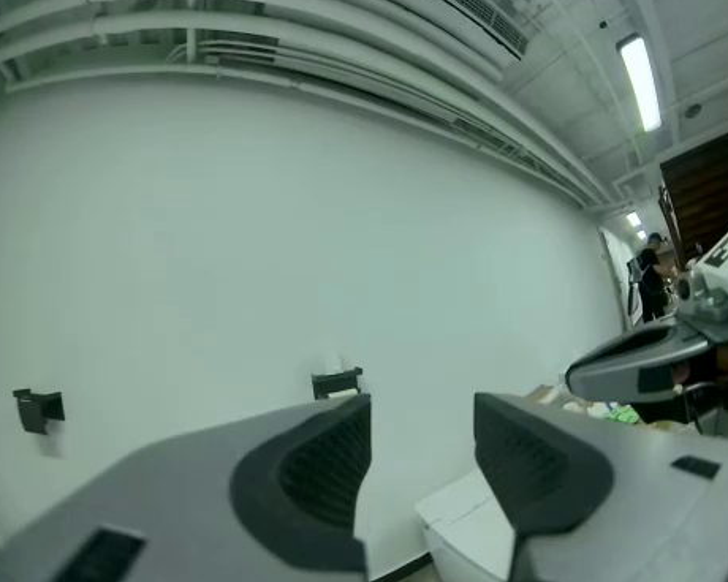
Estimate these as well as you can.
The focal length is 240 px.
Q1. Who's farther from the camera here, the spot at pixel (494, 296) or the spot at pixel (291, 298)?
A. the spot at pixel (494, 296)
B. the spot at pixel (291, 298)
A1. A.

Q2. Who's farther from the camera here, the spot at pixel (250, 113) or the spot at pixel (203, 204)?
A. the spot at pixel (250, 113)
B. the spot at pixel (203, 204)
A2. A.

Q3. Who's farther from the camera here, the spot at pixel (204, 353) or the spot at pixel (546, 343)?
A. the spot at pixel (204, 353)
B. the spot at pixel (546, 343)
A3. B.

